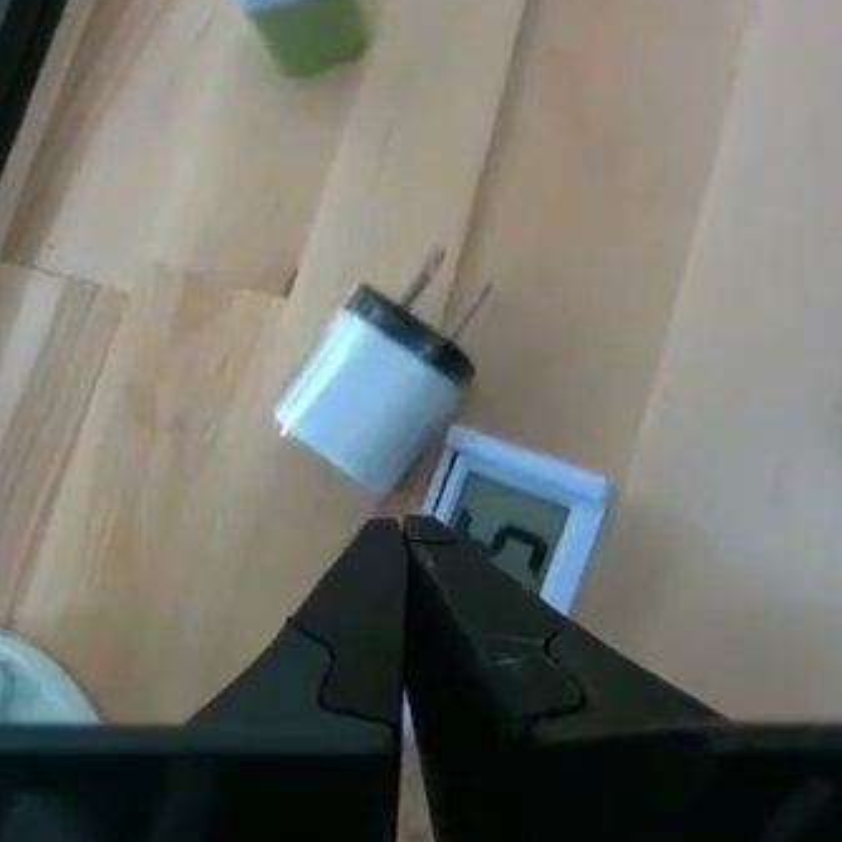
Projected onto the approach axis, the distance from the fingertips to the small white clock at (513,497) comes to 6.4 centimeters.
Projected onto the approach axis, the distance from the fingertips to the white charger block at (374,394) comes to 5.8 centimeters.
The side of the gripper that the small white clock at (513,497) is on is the right.
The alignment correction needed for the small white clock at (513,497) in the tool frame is 3.0 centimeters to the right and 2.4 centimeters down.
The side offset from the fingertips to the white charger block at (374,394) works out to 0.1 centimeters to the left.
